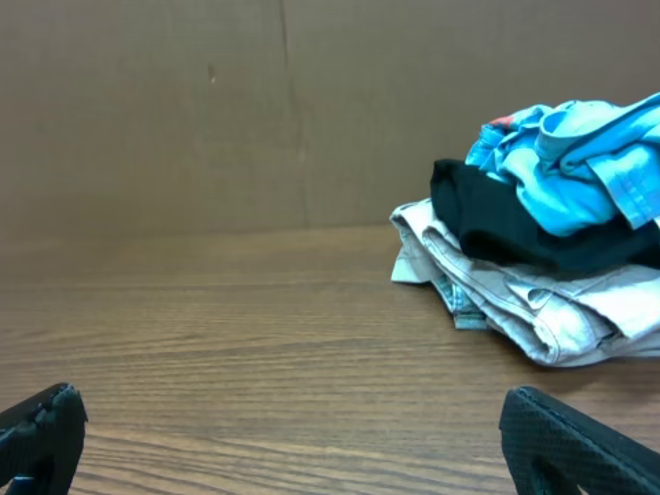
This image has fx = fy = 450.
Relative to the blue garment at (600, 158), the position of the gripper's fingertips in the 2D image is lower.
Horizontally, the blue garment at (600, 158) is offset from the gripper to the right.
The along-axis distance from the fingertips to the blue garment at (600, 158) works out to 226 mm.
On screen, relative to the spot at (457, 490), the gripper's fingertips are higher.
